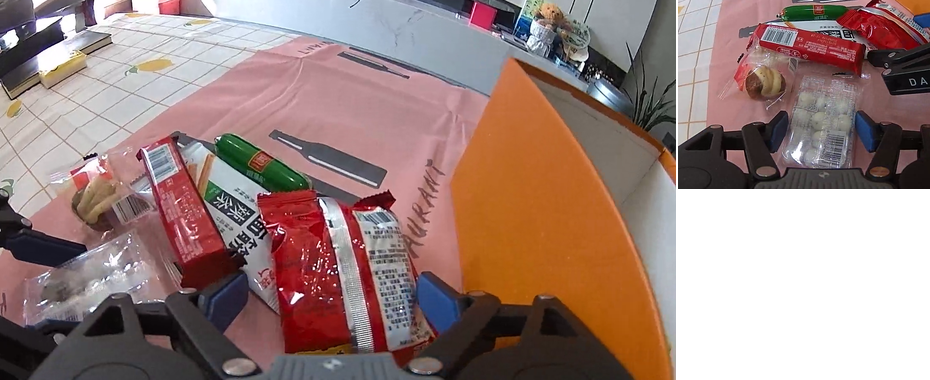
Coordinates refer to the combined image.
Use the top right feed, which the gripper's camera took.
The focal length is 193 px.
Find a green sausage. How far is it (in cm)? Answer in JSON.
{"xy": [814, 12], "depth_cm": 22.2}
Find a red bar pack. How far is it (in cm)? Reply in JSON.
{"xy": [810, 46], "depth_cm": 17.7}
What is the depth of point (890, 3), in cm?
28.0
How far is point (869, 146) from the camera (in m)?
0.103
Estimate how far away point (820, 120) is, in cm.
14.3
